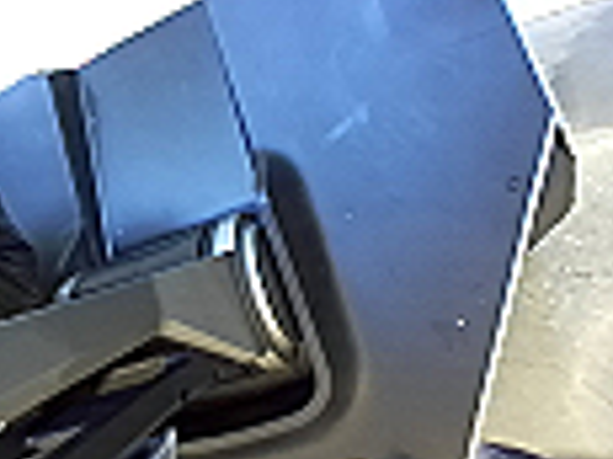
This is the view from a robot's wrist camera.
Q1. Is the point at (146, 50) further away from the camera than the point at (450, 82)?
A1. yes

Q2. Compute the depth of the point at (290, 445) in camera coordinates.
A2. 375 mm

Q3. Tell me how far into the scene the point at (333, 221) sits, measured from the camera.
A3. 389 mm

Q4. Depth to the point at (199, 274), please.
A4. 296 mm

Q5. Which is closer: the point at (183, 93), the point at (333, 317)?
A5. the point at (333, 317)

